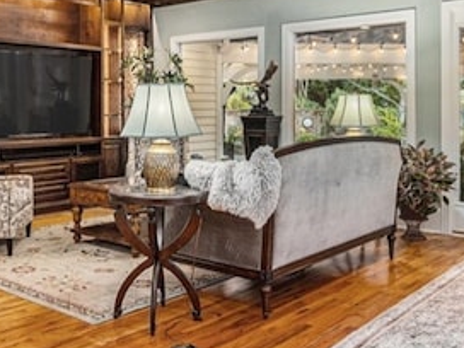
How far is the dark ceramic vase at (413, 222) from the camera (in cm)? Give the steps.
Endpoints: (409, 208), (409, 241)
True size: about 28.9 cm
Size in the image = 241 - 208 = 33 px
Focal length: about 610 px
Depth = focal length * true size / size in the image = 610 * 28.9 / 33 = 534.2 cm
